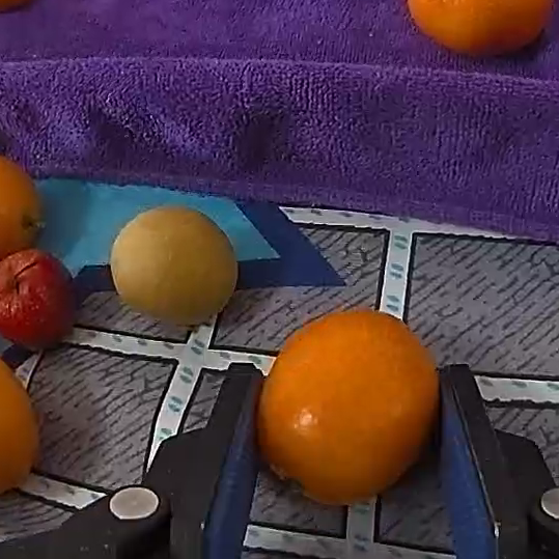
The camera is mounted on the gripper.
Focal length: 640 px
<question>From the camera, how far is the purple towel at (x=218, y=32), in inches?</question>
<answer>8.0</answer>
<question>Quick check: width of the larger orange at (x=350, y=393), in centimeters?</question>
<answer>2.9</answer>
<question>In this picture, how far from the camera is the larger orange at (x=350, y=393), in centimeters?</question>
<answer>10.1</answer>
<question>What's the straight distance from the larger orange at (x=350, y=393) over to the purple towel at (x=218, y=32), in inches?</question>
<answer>5.6</answer>
